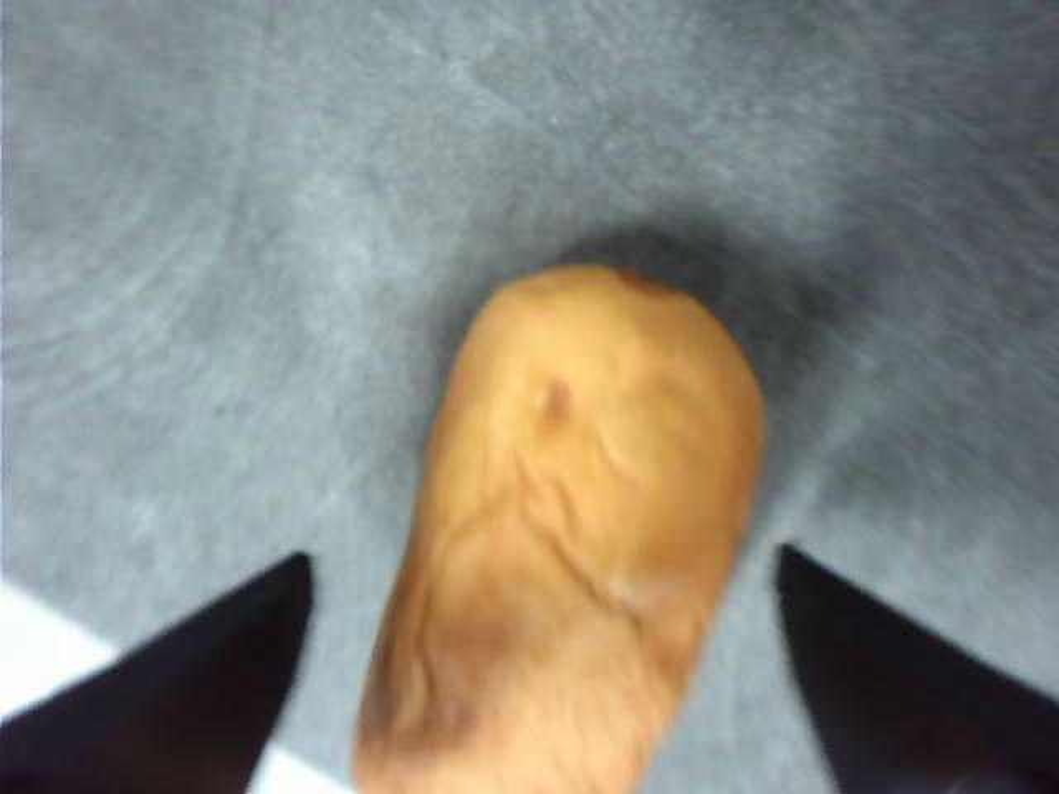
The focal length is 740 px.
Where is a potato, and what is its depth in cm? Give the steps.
Pixel: (593, 450)
Edge pixels: (415, 511), (720, 591)
Size in the image = sqrt((720 - 415)^2 + (591 - 511)^2) = 315 px
Real size ≈ 4.2 cm
Distance = focal length * real size / size in the image = 740 * 4.2 / 315 = 9.9 cm
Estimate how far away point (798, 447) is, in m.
0.14
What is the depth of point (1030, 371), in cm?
12.6
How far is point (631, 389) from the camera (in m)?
0.10
